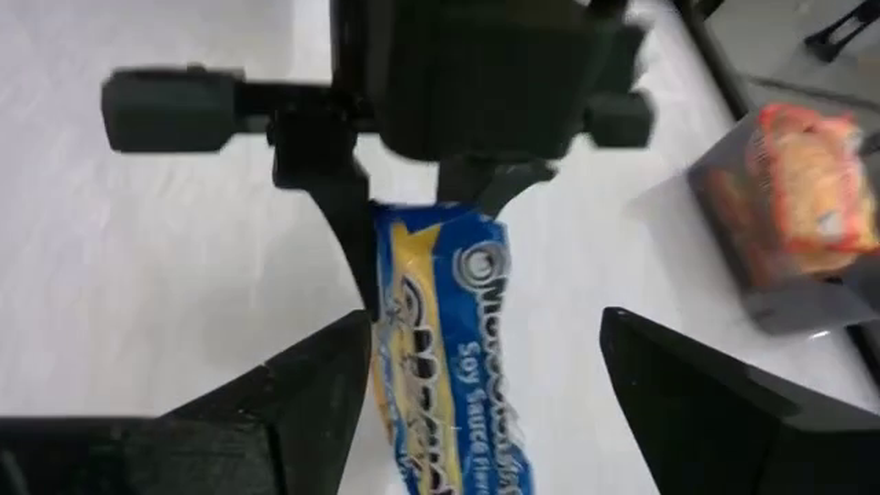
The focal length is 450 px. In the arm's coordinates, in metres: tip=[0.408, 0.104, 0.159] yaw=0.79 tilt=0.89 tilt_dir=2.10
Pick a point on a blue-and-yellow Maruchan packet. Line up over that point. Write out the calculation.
Blue-and-yellow Maruchan packet: pixel (444, 260)
Going straight down, the gripper lands at: (460, 345)
Gap right in the image ≈ -0.008 m
Gap up in the image ≈ 0.018 m
Image right, in the arm's axes = (cos(yaw), sin(yaw)) = (cos(0.79), sin(0.79)) = (0.704, 0.710)
Image up, in the arm's axes = (-sin(yaw), cos(yaw)) = (-0.710, 0.704)
Move = gap right × image right + gap up × image up = -0.008 × (0.704, 0.710) + 0.018 × (-0.710, 0.704) = (-0.018, 0.007) m
Target = tip + move = (0.408, 0.104) + (-0.018, 0.007) = (0.390, 0.111) m
Length of the move = √((-0.018)² + 0.007²) = 0.019 m
Lined up to begin with (within 0.02 m)? 0.019 < 0.02, so yes
